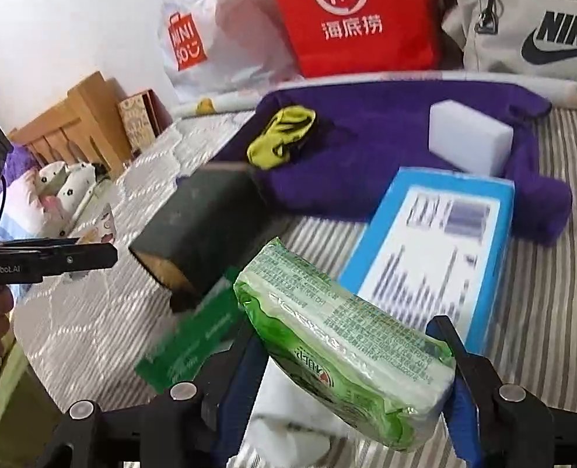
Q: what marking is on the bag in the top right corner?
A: It has a black Nike logo with the swoosh.
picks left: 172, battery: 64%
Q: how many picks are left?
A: 172 picks
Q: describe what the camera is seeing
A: A gripper holds a green and white plastic-wrapped pack over a bed cluttered with boxes, a purple cloth and some bags.
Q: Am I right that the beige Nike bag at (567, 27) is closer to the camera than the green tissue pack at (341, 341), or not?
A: no
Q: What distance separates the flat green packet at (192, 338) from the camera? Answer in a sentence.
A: I'd estimate 25.8 cm.
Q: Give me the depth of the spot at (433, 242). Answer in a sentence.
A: The depth is 19.8 cm.
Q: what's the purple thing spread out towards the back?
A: a purple cloth
